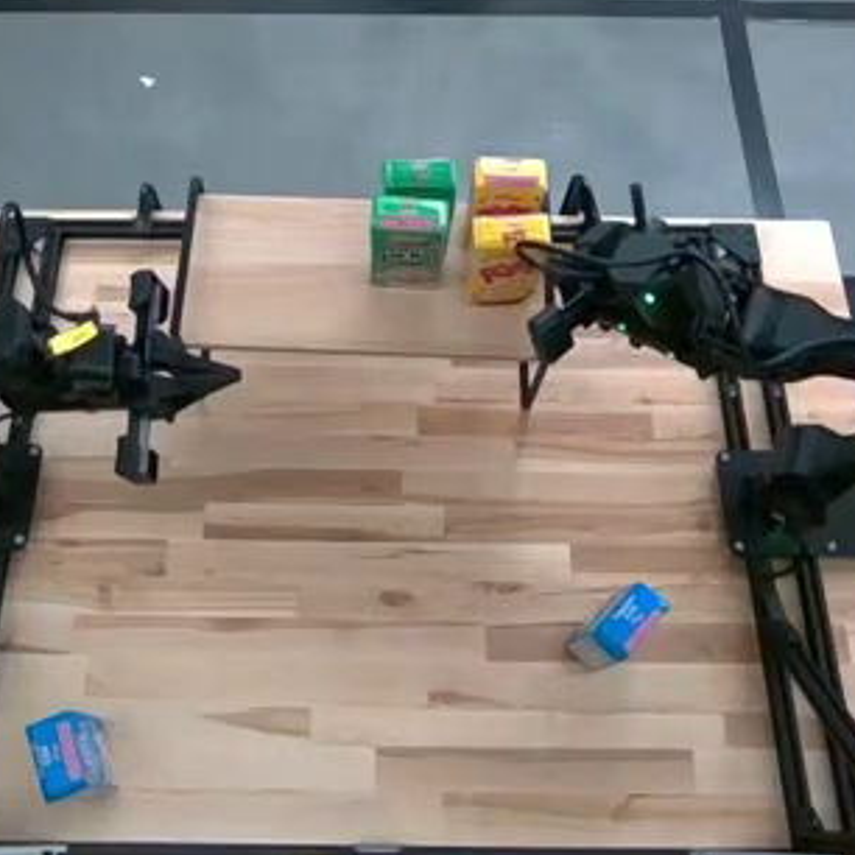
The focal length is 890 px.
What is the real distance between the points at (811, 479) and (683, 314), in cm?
26.7
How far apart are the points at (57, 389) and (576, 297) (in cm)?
49.0
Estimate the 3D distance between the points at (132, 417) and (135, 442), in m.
0.039
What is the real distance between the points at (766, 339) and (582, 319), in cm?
18.3
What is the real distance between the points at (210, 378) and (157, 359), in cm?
4.7
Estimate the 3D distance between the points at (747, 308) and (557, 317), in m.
0.168
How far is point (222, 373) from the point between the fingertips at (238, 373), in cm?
1.5
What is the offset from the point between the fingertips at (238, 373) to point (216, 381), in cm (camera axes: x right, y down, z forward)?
-1.8, 0.7, -0.8
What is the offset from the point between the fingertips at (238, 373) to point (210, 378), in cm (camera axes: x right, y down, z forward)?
-2.3, 0.5, -0.7
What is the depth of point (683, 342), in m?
0.789
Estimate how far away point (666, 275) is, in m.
0.733
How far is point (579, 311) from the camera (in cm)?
87.1
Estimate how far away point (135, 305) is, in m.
0.760
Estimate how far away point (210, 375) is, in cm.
75.7
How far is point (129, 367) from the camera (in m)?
0.779
